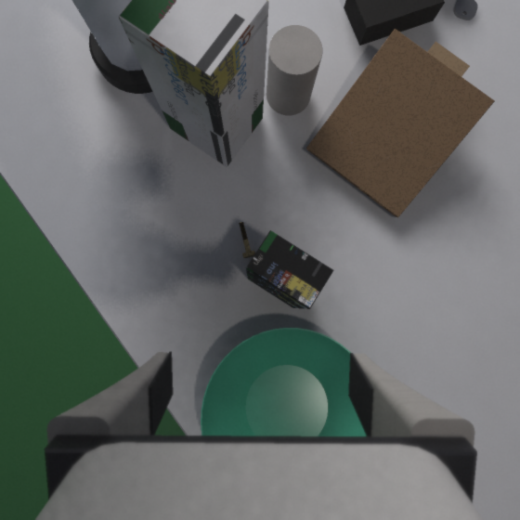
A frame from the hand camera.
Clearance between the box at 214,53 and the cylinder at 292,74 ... 14 millimetres
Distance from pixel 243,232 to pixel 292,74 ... 142 millimetres
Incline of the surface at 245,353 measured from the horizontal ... 49°
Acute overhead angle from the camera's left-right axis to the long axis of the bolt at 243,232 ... 76°
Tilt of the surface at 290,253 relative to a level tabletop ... 0°
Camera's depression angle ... 83°
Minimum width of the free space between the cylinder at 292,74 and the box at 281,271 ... 140 millimetres
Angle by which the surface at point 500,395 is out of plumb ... 90°
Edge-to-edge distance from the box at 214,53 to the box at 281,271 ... 92 millimetres
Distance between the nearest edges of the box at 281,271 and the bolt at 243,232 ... 6 millimetres
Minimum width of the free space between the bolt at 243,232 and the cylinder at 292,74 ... 117 millimetres
